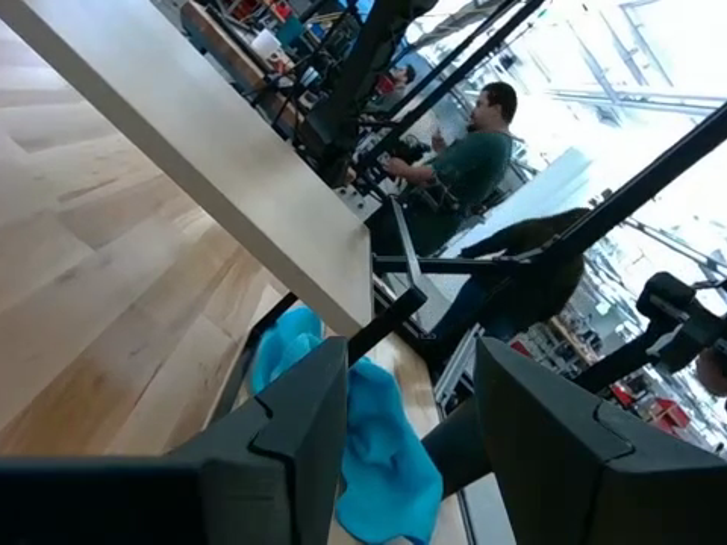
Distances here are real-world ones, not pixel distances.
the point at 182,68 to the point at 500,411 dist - 292 millimetres.
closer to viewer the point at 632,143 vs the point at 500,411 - The point at 500,411.
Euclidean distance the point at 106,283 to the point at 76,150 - 153 millimetres.
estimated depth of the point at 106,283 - 335 millimetres.
